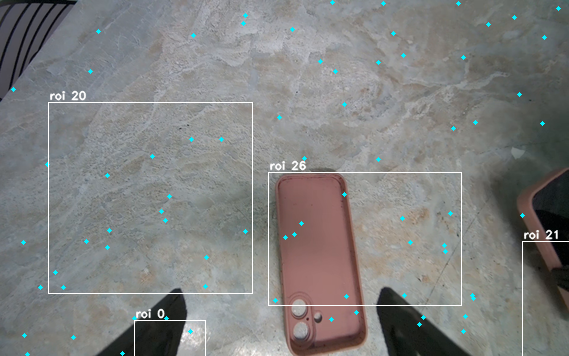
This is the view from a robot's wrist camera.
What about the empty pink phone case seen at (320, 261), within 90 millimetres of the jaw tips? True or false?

False

